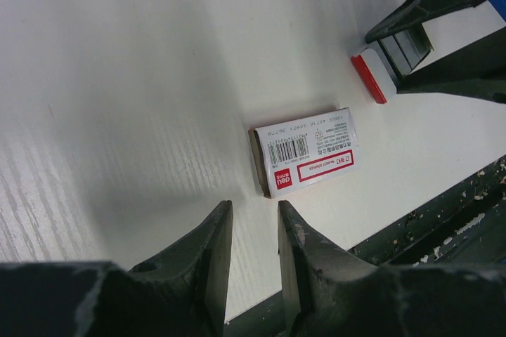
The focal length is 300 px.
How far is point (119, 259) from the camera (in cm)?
14.1
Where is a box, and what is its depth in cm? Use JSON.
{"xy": [306, 147], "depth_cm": 17.5}
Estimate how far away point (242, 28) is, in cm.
16.6
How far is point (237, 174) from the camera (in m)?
0.17
